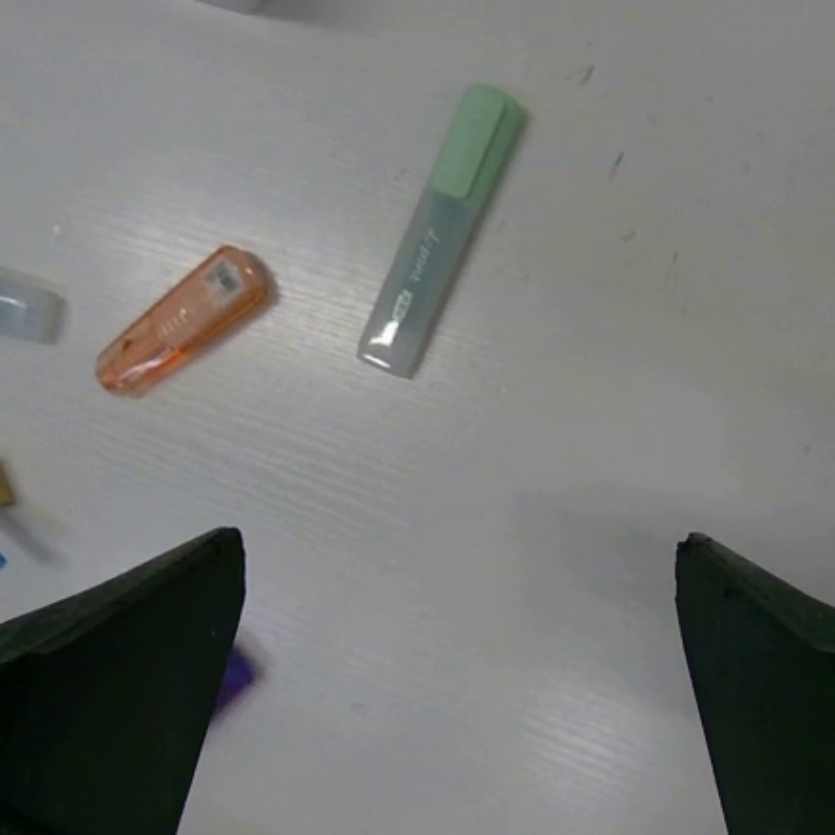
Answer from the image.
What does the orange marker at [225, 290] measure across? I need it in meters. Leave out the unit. 0.025
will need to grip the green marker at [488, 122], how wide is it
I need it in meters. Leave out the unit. 0.025
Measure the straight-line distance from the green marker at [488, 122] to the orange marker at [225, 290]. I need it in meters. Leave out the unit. 0.126
